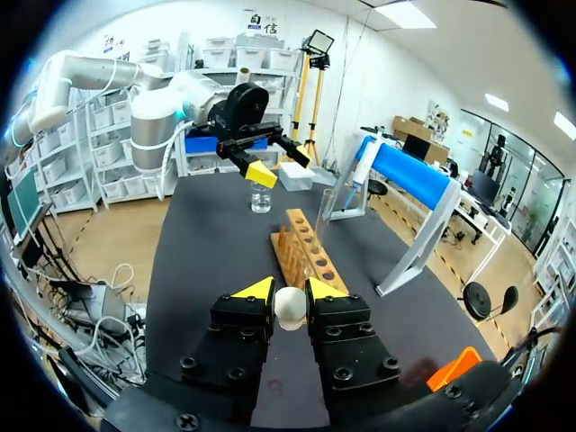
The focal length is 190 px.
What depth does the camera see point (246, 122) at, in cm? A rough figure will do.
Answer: 28 centimeters
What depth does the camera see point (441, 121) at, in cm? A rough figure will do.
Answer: 318 centimeters
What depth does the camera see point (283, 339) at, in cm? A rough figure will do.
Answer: 27 centimeters
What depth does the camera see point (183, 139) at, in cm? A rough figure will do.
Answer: 155 centimeters
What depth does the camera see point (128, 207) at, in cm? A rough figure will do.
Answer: 161 centimeters
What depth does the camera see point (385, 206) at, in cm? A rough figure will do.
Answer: 231 centimeters
